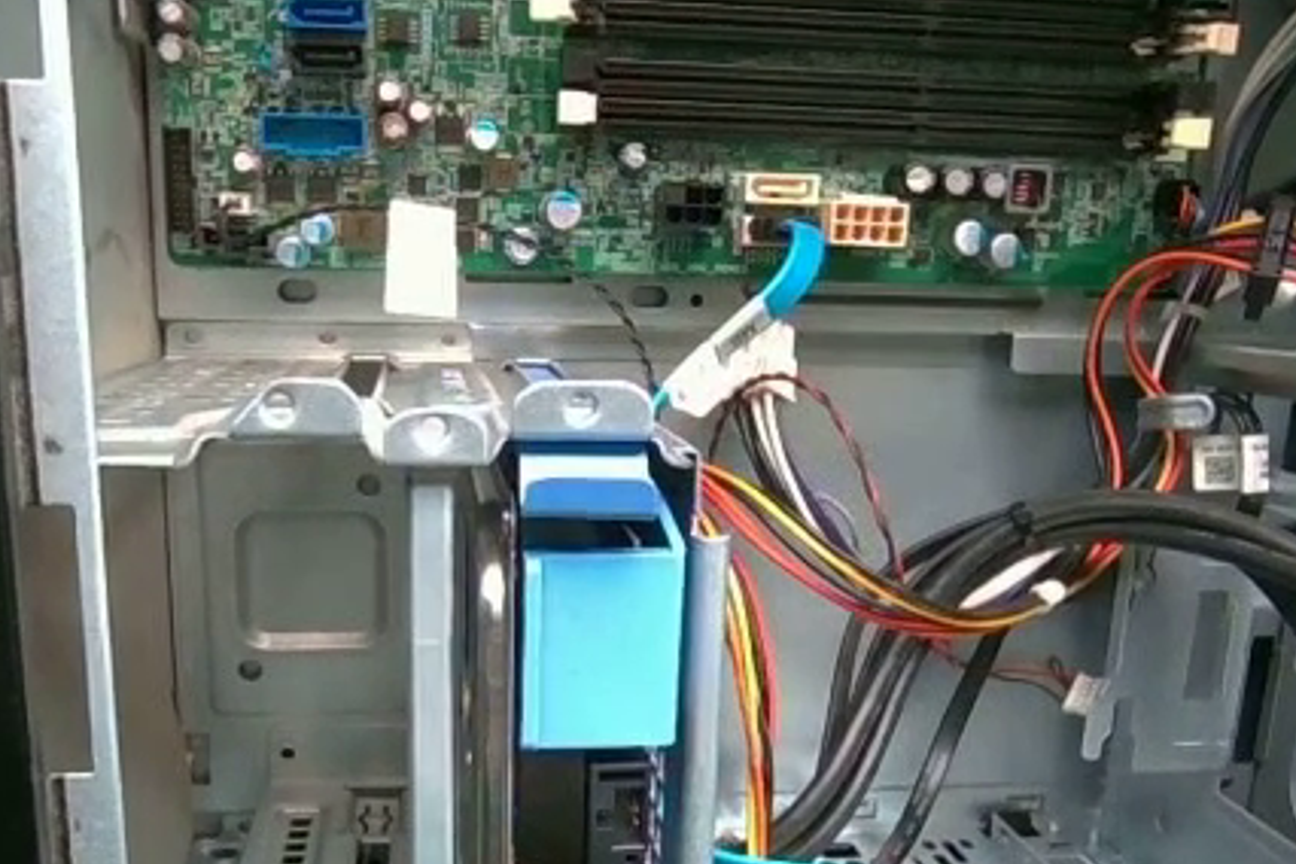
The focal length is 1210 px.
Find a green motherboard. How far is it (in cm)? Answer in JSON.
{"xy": [640, 38], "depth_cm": 26.2}
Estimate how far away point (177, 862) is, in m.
0.277
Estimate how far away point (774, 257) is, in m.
0.283
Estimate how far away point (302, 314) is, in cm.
28.3
